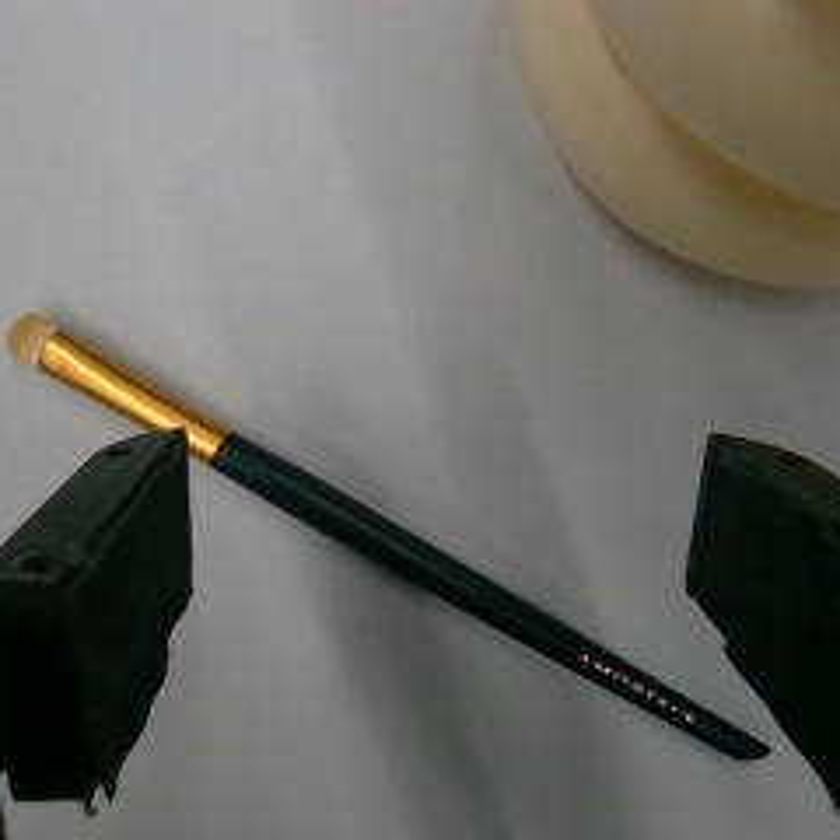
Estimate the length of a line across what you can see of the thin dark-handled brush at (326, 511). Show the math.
Physical size ≈ 15.2 cm
Endpoints: (10, 326), (747, 758)
Apparent size = sqrt((747 - 10)^2 + (758 - 326)^2) = 854 px
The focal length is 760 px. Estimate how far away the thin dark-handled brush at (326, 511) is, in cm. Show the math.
Distance from the camera = focal length * physical size / apparent size = 760 * 15.2 / 854 = 13.5 cm
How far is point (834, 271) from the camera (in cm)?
11.7
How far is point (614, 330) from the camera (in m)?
0.139
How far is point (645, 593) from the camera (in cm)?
13.7
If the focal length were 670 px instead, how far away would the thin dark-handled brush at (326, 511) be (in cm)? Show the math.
Distance from the camera = focal length * physical size / apparent size = 670 * 15.2 / 854 = 11.9 cm
